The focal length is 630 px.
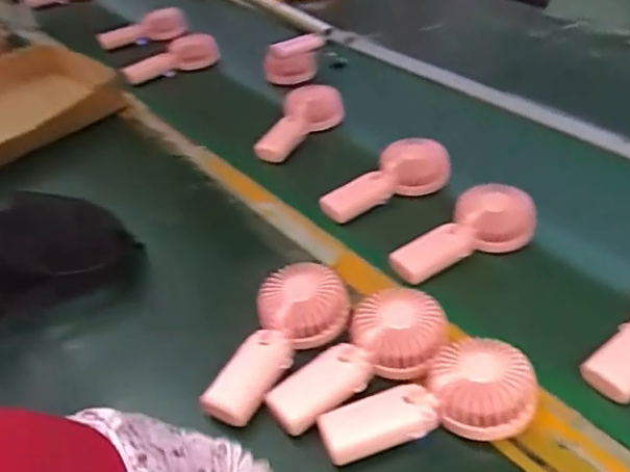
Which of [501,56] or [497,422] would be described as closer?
[497,422]

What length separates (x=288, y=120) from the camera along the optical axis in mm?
900

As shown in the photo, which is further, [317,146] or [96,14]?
[96,14]

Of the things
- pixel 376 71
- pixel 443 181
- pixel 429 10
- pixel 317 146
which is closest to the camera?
pixel 443 181

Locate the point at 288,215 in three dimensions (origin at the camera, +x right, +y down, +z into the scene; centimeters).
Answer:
(-3.3, -2.6, 79.7)

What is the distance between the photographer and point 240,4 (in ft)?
4.432

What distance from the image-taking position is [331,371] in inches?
21.60

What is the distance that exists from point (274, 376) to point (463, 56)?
2.798ft

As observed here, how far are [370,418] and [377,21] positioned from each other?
3.085ft

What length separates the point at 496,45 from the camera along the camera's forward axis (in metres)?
1.162

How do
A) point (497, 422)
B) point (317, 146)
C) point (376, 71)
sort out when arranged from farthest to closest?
point (376, 71) > point (317, 146) > point (497, 422)

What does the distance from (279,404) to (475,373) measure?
0.544ft

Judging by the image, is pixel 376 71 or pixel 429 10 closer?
pixel 376 71

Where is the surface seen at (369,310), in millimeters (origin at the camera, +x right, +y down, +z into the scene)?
(51, 70, 585)

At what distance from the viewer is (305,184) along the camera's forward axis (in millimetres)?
954

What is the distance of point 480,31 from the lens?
1.152m

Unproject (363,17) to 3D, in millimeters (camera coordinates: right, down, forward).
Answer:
(100, -448, 1277)

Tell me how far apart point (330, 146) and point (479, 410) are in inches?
21.07

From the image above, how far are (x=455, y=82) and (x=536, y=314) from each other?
410mm

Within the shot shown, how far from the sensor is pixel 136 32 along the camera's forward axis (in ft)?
3.686

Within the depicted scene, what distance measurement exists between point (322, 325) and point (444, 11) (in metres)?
0.767

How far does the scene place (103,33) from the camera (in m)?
1.093

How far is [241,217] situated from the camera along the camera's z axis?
0.791 metres
